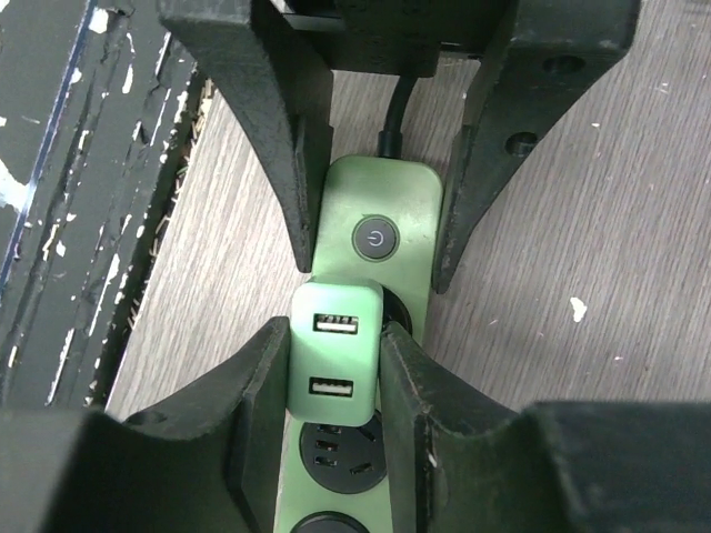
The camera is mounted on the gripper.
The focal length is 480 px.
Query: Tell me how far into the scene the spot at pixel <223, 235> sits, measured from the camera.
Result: The camera sees the spot at pixel <223, 235> at a depth of 22 cm.
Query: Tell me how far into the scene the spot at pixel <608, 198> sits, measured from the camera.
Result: The camera sees the spot at pixel <608, 198> at a depth of 22 cm.
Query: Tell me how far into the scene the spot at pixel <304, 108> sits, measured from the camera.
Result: The camera sees the spot at pixel <304, 108> at a depth of 15 cm.
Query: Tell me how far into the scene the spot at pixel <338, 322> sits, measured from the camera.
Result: The camera sees the spot at pixel <338, 322> at a depth of 13 cm.
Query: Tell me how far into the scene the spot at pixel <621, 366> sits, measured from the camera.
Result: The camera sees the spot at pixel <621, 366> at a depth of 21 cm.
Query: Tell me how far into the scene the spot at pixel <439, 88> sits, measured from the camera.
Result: The camera sees the spot at pixel <439, 88> at a depth of 22 cm.
